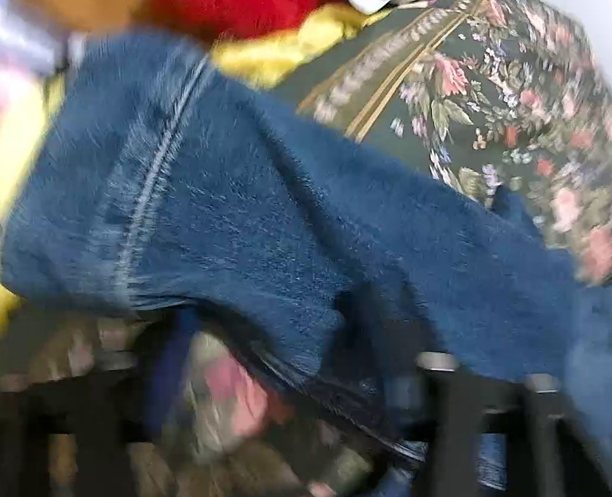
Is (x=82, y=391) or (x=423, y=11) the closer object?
(x=82, y=391)

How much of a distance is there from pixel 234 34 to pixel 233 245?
262 mm

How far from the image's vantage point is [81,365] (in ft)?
0.353

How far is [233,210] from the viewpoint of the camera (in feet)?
0.342

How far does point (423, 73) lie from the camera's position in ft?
0.804

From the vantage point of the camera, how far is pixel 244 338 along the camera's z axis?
0.115 meters

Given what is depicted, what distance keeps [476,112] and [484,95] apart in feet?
0.122

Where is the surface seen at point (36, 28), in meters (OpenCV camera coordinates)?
(-0.300, -0.235, 0.268)

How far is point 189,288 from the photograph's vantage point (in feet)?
0.316

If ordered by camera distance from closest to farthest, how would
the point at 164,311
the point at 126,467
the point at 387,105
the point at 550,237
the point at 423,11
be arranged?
1. the point at 126,467
2. the point at 164,311
3. the point at 387,105
4. the point at 550,237
5. the point at 423,11

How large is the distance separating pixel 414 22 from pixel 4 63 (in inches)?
17.31

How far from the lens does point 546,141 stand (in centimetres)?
33.7

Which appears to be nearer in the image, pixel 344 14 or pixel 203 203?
pixel 203 203

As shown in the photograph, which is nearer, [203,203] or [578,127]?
[203,203]

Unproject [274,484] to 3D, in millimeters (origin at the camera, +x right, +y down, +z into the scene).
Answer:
(-10, 97, 126)

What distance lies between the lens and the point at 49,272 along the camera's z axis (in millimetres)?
81

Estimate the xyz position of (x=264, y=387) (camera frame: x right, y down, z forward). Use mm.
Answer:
(-14, 51, 127)

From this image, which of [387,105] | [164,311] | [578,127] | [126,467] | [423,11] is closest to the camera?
[126,467]

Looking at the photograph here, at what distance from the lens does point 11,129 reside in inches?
4.71

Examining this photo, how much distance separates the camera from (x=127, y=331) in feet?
0.363

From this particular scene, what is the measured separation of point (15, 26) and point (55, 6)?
0.287 feet

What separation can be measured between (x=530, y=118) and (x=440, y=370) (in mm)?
364

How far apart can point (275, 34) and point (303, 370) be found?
11.56 inches
